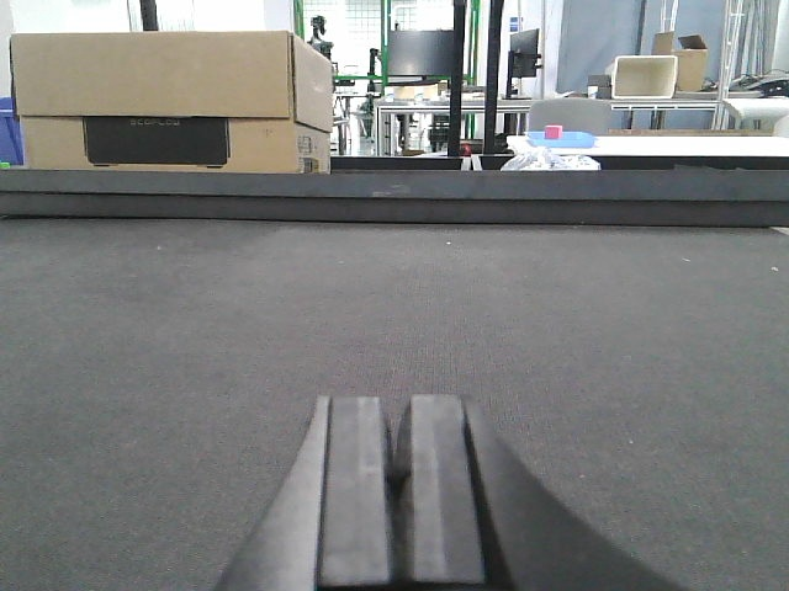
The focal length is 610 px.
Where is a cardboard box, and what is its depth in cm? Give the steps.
Location: (125, 101)
Opposite edges: (171, 32), (171, 169)
Size in pixels = 169 - 32 = 137 px
Real size ≈ 20.8 cm
Depth = focal length · real size / size in pixels = 610 · 20.8 / 137 = 92.6 cm
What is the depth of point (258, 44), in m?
0.931
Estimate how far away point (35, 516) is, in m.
0.336
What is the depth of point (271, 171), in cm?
97.9
